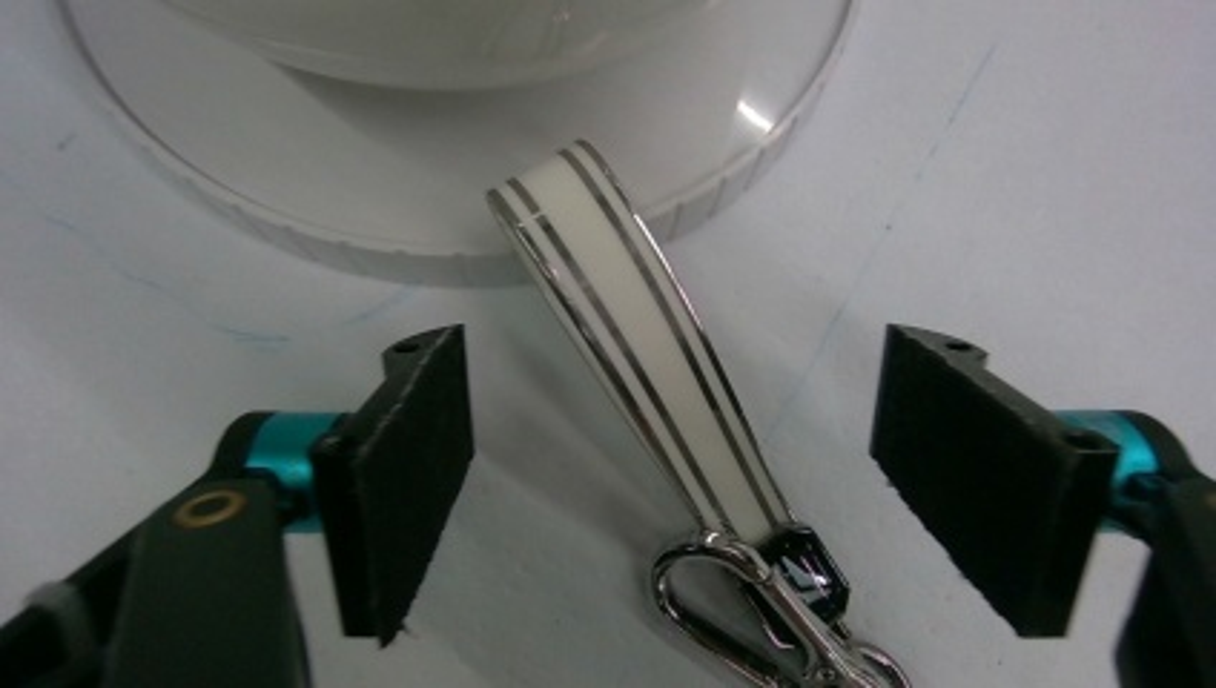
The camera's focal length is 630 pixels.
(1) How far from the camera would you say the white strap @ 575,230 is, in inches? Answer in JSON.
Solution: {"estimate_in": 3.5}
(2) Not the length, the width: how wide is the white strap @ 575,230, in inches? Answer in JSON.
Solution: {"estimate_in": 0.7}
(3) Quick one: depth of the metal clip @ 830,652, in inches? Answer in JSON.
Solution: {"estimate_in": 3.9}
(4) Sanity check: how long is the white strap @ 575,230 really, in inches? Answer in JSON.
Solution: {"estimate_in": 2.7}
